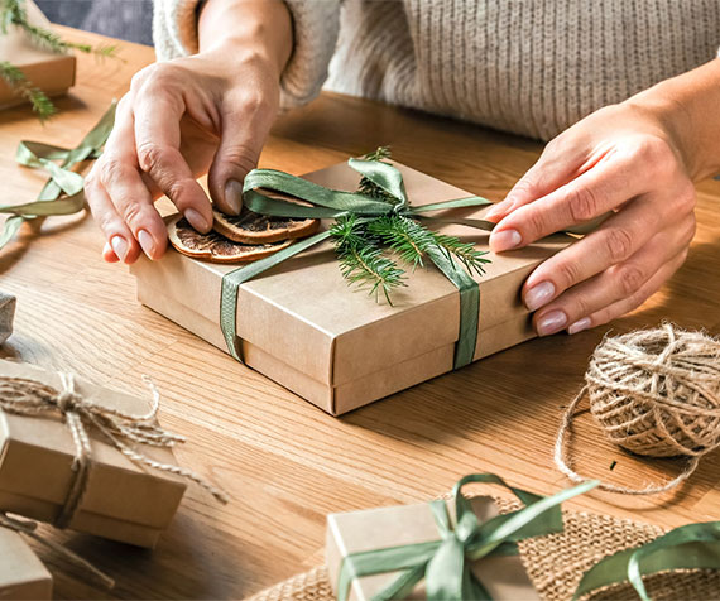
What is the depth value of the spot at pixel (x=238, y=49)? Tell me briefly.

In camera coordinates, the spot at pixel (x=238, y=49) has a depth of 947 millimetres.

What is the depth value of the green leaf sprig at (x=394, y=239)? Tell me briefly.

In camera coordinates, the green leaf sprig at (x=394, y=239) has a depth of 774 millimetres.

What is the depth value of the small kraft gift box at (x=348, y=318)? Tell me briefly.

In camera coordinates, the small kraft gift box at (x=348, y=318) has a depth of 720 millimetres.

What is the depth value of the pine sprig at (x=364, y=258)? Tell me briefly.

In camera coordinates, the pine sprig at (x=364, y=258) has a depth of 758 millimetres.

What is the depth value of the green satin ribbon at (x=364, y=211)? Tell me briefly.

In camera coordinates, the green satin ribbon at (x=364, y=211) has a depth of 801 millimetres.

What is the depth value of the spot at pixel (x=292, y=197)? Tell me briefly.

In camera coordinates, the spot at pixel (x=292, y=197) has a depth of 822 millimetres.

